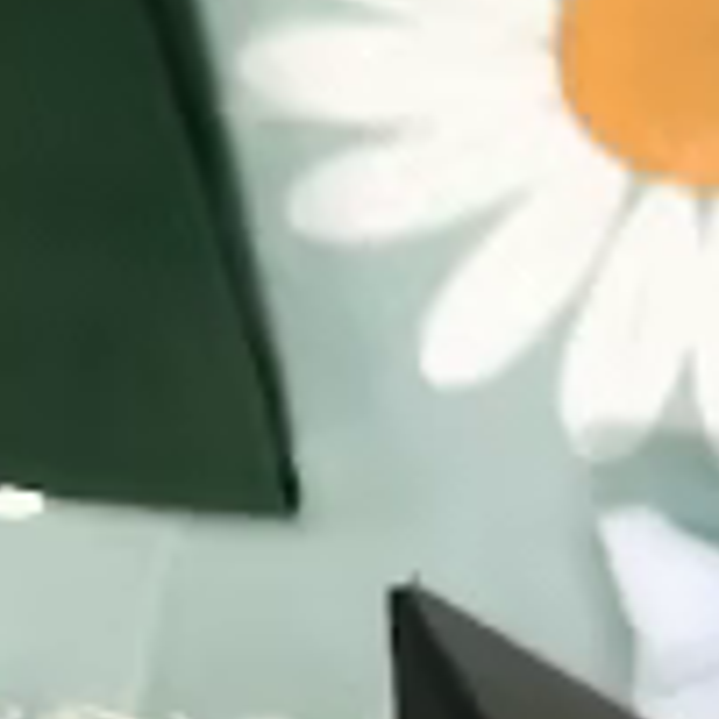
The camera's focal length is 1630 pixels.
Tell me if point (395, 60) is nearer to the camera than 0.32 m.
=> yes
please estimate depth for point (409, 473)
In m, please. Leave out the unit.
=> 0.239
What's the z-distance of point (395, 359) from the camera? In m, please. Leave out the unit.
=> 0.229
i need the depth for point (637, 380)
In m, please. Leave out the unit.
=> 0.219
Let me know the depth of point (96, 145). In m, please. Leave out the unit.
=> 0.223
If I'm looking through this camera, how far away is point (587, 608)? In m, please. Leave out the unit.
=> 0.243
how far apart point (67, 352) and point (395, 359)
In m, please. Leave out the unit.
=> 0.051
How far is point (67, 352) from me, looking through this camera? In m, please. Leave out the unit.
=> 0.244
